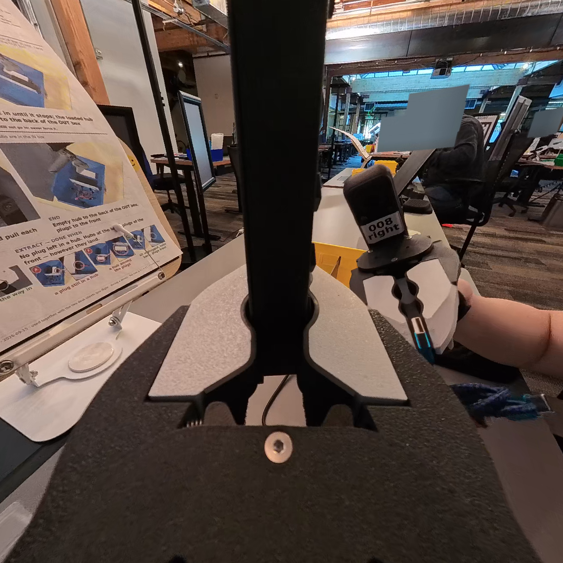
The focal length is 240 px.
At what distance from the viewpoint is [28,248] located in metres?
0.260

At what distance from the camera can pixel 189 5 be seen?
415.8cm

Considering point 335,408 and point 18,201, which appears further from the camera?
point 18,201

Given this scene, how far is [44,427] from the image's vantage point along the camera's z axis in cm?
30.7

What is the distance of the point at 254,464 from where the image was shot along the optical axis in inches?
1.83

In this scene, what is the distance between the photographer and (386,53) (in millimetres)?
4775

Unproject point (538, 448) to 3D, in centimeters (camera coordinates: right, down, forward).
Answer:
(32.6, 21.2, 29.9)

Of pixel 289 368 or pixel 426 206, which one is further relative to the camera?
pixel 426 206

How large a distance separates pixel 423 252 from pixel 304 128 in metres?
0.203

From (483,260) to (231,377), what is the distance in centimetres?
300.3

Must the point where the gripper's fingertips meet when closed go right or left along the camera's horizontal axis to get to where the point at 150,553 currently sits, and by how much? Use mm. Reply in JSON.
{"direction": "left", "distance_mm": 19}

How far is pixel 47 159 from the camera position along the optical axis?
0.283m

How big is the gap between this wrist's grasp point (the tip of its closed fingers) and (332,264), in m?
0.481

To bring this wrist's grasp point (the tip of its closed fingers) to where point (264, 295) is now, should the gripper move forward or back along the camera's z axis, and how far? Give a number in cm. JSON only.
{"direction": "back", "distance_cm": 6.3}

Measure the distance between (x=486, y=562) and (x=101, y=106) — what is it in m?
1.020

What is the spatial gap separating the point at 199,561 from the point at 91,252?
371mm

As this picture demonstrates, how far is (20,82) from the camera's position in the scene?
0.910ft

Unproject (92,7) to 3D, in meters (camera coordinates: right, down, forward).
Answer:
(-2.807, -4.076, 3.513)

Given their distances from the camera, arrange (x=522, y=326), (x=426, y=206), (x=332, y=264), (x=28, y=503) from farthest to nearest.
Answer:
(x=426, y=206), (x=332, y=264), (x=522, y=326), (x=28, y=503)

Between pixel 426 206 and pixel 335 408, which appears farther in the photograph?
pixel 426 206

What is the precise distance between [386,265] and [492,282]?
2.414 metres

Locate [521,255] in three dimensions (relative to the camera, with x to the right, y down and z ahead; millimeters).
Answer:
(2478, -271, 2438)

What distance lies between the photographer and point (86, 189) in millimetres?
314

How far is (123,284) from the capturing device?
333 millimetres

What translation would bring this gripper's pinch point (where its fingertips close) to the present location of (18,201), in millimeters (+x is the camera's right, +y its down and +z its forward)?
(-286, -79, 113)

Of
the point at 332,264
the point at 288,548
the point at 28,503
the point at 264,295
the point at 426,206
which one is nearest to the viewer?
the point at 288,548

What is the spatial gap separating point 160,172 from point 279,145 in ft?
11.226
